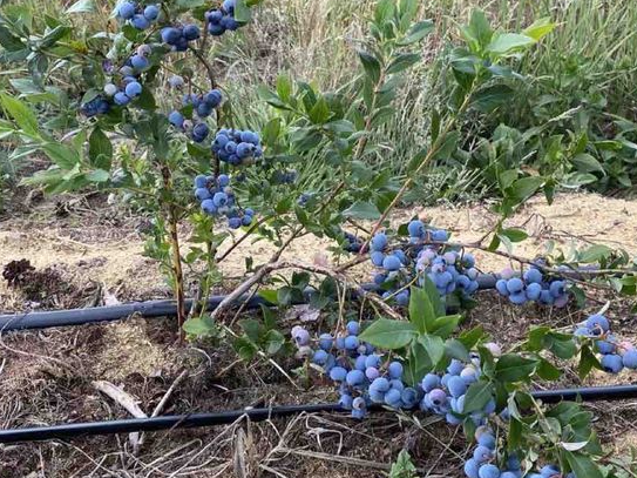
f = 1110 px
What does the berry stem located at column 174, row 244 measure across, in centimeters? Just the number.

0.8

